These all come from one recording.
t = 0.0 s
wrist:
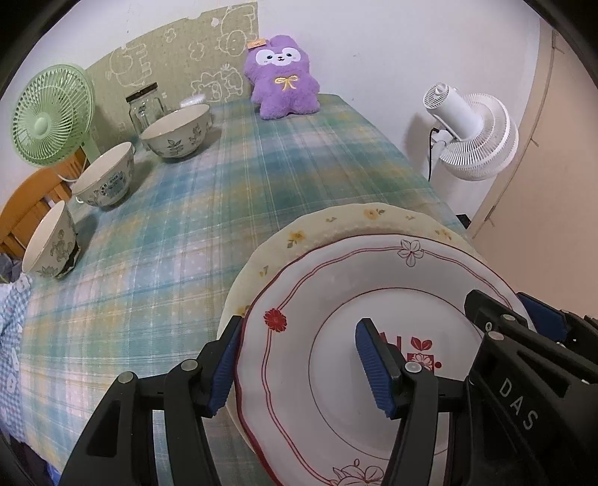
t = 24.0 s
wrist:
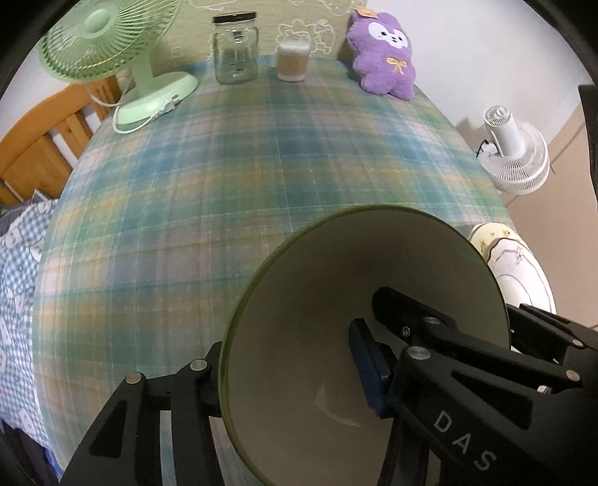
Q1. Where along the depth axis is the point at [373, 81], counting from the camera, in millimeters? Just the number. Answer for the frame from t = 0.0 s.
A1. 460

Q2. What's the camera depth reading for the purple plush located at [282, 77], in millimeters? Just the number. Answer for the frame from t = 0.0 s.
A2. 330

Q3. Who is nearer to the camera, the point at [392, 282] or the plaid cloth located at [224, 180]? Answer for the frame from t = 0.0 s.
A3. point at [392, 282]

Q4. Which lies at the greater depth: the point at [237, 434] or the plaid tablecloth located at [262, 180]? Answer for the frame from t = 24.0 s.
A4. plaid tablecloth located at [262, 180]

